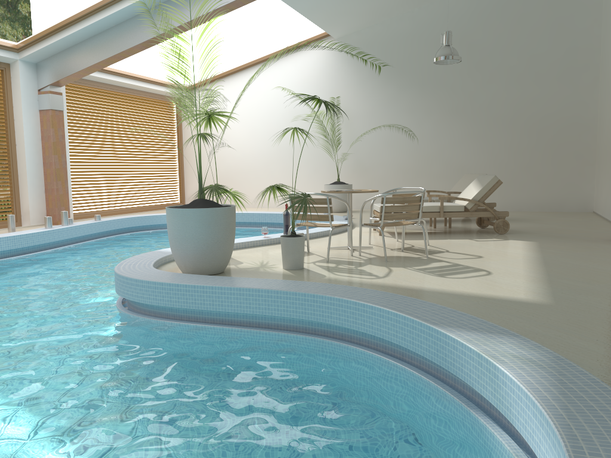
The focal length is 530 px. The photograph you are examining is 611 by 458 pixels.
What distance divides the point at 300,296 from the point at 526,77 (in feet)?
31.7

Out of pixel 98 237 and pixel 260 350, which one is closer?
pixel 260 350

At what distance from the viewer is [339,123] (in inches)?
513

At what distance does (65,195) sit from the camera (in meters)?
10.3

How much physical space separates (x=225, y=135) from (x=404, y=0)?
5.68 meters

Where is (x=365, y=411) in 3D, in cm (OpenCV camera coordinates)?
(31, 93, 270)

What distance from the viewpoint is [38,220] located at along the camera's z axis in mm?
10112

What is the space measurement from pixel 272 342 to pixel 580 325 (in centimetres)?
202

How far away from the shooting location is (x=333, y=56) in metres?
12.9

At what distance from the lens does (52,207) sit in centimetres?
1020

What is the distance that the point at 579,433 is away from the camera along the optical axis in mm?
1767

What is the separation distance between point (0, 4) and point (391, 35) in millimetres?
15009

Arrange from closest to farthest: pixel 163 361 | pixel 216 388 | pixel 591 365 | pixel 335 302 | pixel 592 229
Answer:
pixel 591 365 → pixel 216 388 → pixel 163 361 → pixel 335 302 → pixel 592 229

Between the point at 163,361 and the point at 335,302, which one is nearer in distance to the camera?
the point at 163,361

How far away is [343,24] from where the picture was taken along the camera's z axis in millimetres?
11983

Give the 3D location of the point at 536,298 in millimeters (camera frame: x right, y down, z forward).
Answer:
(1708, 515, 3918)

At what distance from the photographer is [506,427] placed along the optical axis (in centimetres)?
250

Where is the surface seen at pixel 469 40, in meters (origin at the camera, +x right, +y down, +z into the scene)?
(3.65, -4.19, 11.74)

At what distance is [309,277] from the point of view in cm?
484

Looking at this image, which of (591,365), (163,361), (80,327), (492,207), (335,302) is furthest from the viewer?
(492,207)

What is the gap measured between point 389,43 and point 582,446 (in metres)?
11.9

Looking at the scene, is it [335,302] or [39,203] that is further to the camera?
[39,203]

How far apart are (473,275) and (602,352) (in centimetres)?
206
